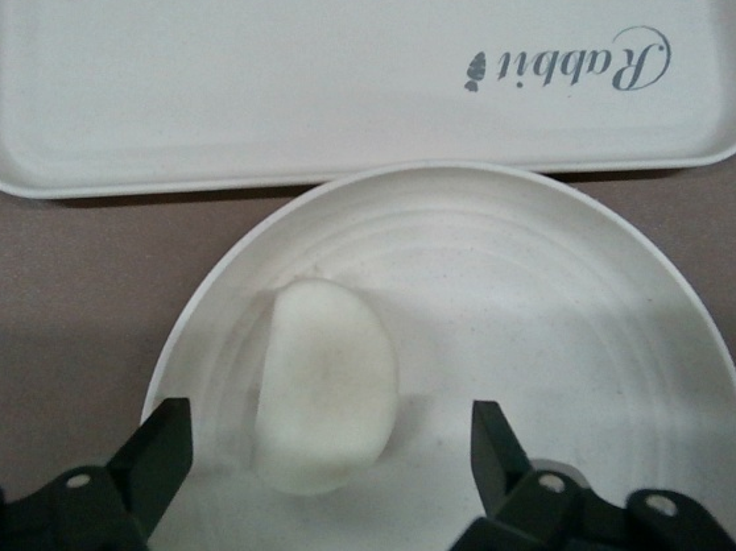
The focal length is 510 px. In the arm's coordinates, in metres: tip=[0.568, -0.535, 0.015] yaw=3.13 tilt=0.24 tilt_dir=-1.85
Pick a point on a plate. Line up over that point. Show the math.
Plate: at (570, 315)
Spot straight below the gripper: (330, 433)
Error right in the image ≈ 0.087 m
Error up in the image ≈ 0.035 m
Image right, in the arm's axes = (cos(yaw), sin(yaw)) = (cos(3.13), sin(3.13)) = (-1.000, 0.012)
Image up, in the arm's axes = (-sin(yaw), cos(yaw)) = (-0.012, -1.000)
Move = error right × image right + error up × image up = 0.087 × (-1.000, 0.012) + 0.035 × (-0.012, -1.000) = (-0.087, -0.034) m
New position = tip + move = (0.568, -0.535) + (-0.087, -0.034) = (0.481, -0.569) m
Length of the move = √((-0.087)² + (-0.034)²) = 0.093 m
Lined up to begin with (within 0.02 m)? 0.093 ≥ 0.02, so no
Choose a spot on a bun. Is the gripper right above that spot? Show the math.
Bun: at (326, 380)
Spot straight below the gripper: (330, 433)
Error right in the image ≈ 0.000 m
Error up in the image ≈ 0.018 m
Image right, in the arm's axes = (cos(yaw), sin(yaw)) = (cos(3.13), sin(3.13)) = (-1.000, 0.012)
Image up, in the arm's axes = (-sin(yaw), cos(yaw)) = (-0.012, -1.000)
Move = error right × image right + error up × image up = 0.000 × (-1.000, 0.012) + 0.018 × (-0.012, -1.000) = (0.000, -0.018) m
New position = tip + move = (0.568, -0.535) + (0.000, -0.018) = (0.568, -0.553) m
Length of the move = √(0.000² + (-0.018)²) = 0.018 m
Lined up (within 0.02 m)? 0.018 < 0.02, so yes
